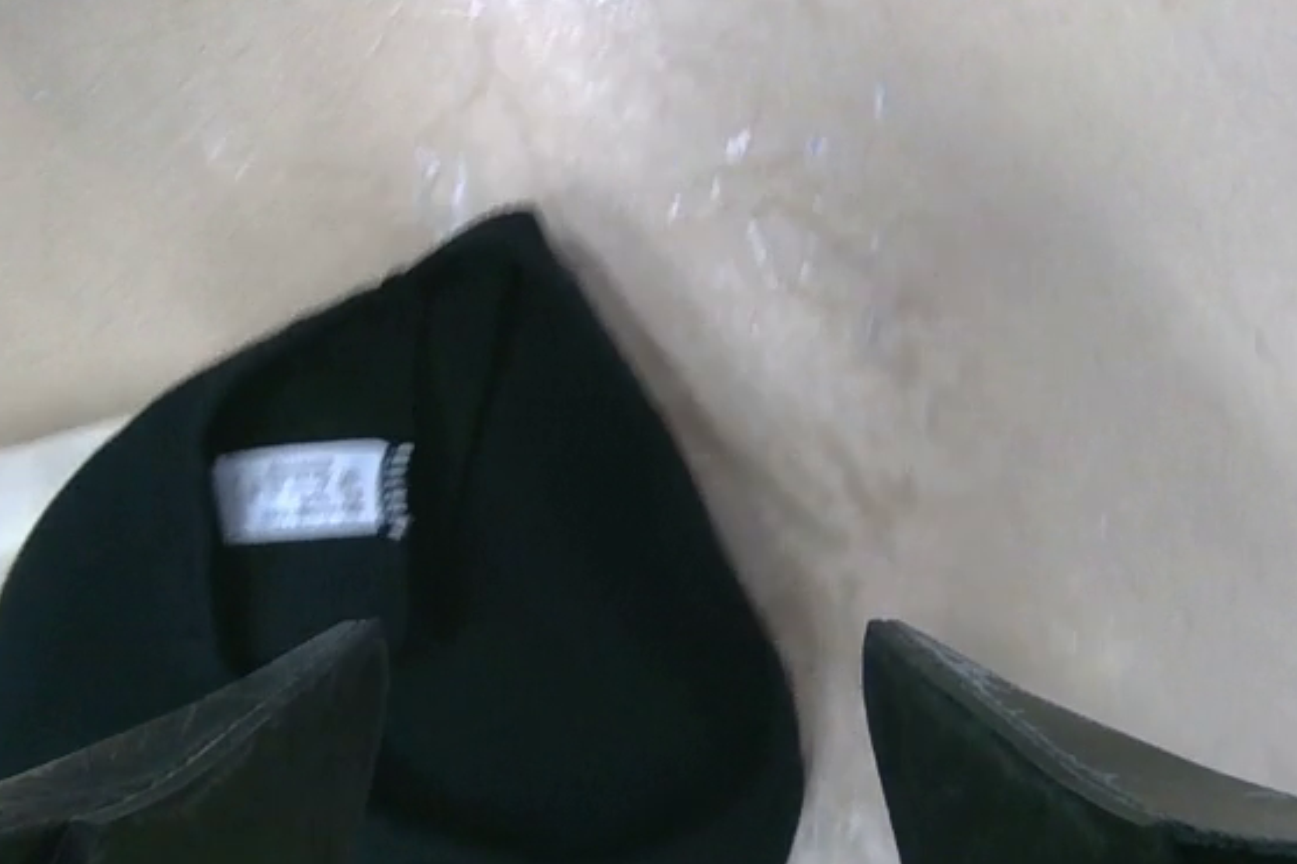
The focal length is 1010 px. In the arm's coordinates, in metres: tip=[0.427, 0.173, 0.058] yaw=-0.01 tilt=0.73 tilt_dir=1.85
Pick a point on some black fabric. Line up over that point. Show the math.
Black fabric: at (585, 797)
Where the gripper would land: (676, 576)
Offset right in the image ≈ -0.018 m
Offset up in the image ≈ -0.043 m
Image right, in the arm's axes = (cos(yaw), sin(yaw)) = (cos(-0.01), sin(-0.01)) = (1.000, -0.010)
Image up, in the arm's axes = (-sin(yaw), cos(yaw)) = (0.010, 1.000)
Move = offset right × image right + offset up × image up = -0.018 × (1.000, -0.010) + (-0.043) × (0.010, 1.000) = (-0.018, -0.043) m
New position = tip + move = (0.427, 0.173) + (-0.018, -0.043) = (0.409, 0.130) m
Length of the move = √((-0.018)² + (-0.043)²) = 0.047 m
Lined up already (within 0.02 m)? 0.047 ≥ 0.02, so no
